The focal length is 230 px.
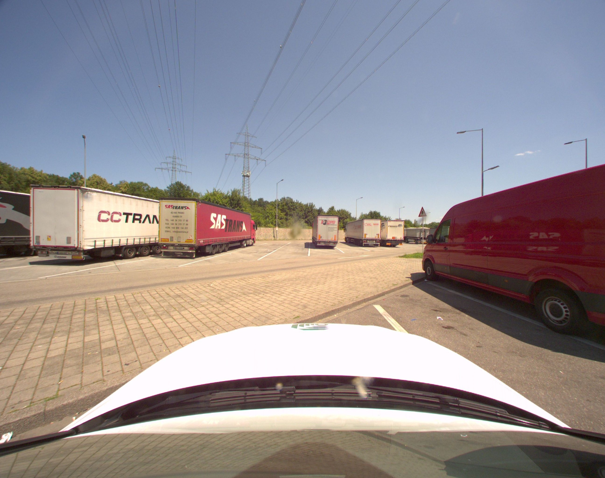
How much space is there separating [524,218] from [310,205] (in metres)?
59.0

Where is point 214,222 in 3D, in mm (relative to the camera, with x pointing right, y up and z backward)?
(-7276, 1165, -17796)

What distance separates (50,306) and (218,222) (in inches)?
572

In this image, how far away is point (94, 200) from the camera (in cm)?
1205

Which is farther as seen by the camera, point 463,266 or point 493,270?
point 463,266

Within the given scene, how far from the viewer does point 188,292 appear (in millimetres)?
5722

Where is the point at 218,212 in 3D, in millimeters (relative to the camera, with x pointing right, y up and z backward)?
(-7245, 1994, -18541)

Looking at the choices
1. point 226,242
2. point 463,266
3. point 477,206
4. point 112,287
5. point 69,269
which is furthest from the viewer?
point 226,242

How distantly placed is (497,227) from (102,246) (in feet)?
57.0

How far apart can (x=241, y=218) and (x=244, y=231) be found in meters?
1.83

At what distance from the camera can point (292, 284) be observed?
6758 mm

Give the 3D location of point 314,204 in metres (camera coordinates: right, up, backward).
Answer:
(2.06, 9.04, -63.05)

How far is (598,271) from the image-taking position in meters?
3.04

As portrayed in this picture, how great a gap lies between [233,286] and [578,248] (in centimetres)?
688

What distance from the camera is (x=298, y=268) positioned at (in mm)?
10765

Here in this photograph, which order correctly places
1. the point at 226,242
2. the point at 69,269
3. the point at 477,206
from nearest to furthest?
1. the point at 477,206
2. the point at 69,269
3. the point at 226,242

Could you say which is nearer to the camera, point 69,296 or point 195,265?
point 69,296

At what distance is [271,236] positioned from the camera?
48.1 metres

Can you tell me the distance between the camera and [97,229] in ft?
40.4

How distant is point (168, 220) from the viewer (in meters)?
15.1

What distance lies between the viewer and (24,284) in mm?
7733

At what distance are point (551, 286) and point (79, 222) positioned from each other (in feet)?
57.2

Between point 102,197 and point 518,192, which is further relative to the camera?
point 102,197
